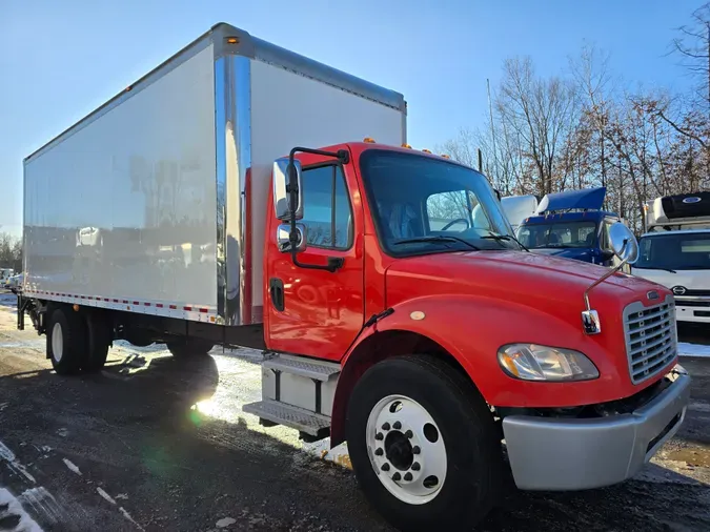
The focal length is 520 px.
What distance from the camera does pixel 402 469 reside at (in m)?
3.00

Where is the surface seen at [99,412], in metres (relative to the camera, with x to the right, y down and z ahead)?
(-2.88, 1.65, 5.82)

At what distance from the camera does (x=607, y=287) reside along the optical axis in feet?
9.15

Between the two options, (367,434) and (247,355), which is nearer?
(367,434)

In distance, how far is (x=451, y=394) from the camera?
2.73 m

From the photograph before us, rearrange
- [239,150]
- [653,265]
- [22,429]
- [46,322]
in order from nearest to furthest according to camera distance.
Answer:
[239,150] → [22,429] → [46,322] → [653,265]

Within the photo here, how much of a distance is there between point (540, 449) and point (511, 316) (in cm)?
65

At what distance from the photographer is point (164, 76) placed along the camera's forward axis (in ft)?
16.9

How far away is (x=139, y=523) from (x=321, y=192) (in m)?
2.51

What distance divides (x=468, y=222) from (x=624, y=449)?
1.92 m

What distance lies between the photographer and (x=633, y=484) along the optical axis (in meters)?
3.71

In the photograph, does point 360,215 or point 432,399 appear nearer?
point 432,399

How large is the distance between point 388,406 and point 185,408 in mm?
3647

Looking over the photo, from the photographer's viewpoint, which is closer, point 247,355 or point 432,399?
point 432,399

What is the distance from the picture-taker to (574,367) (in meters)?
2.52

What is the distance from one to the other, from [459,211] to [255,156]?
1.72 metres

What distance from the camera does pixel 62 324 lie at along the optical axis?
780 centimetres

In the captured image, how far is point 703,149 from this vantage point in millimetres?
19203

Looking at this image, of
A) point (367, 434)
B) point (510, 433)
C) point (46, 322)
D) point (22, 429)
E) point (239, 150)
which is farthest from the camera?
point (46, 322)

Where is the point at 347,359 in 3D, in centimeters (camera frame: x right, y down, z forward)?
(-5, 60, 333)

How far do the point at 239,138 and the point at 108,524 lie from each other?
2.89m

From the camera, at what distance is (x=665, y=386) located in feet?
10.1

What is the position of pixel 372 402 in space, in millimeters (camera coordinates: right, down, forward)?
(107, 819, 3102)
